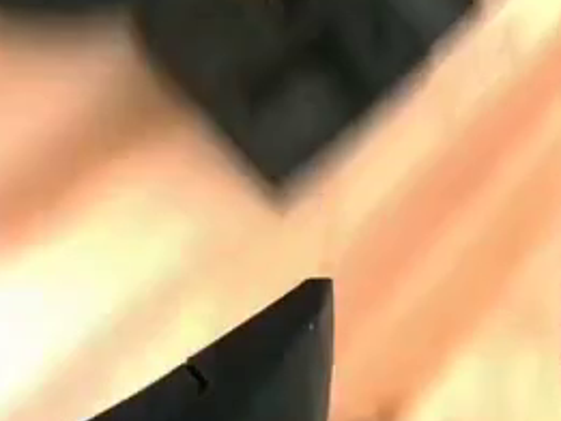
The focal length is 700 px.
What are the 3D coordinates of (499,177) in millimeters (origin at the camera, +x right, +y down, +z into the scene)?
(133, -20, 406)

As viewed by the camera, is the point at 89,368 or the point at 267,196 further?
the point at 267,196

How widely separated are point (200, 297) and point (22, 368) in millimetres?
75

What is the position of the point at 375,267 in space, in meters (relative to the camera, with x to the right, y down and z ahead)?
(0.050, 0.029, 0.357)

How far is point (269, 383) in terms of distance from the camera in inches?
2.84

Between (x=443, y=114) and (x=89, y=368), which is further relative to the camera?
(x=443, y=114)

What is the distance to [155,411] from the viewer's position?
68mm

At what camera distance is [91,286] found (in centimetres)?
30.4

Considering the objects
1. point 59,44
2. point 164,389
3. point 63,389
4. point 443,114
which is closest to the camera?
point 164,389

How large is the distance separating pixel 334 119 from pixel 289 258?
0.078 metres

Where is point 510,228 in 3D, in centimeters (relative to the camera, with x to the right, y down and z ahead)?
(13.7, 1.1, 39.8)

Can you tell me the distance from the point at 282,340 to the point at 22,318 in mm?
232

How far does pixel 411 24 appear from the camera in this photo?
1.309 feet

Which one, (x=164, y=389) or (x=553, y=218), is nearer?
(x=164, y=389)

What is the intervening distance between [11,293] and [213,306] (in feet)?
0.264

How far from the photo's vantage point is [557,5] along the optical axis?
18.53 inches

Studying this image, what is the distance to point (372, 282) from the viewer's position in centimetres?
35.4

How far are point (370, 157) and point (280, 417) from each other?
30.6 cm

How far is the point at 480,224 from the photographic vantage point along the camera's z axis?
390 millimetres

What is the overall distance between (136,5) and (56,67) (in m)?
0.047

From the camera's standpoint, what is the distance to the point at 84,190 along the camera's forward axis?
31.3 centimetres

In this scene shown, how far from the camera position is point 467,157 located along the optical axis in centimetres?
40.0

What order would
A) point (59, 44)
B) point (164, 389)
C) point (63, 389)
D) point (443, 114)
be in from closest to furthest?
point (164, 389) → point (63, 389) → point (59, 44) → point (443, 114)
